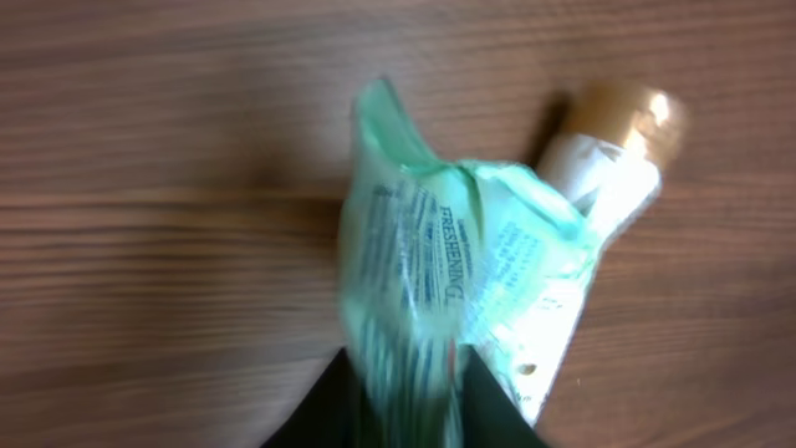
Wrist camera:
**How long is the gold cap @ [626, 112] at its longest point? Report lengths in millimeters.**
46 millimeters

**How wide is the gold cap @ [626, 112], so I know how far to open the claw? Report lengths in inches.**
1.0 inches

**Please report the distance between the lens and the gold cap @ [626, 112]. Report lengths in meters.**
0.164 meters

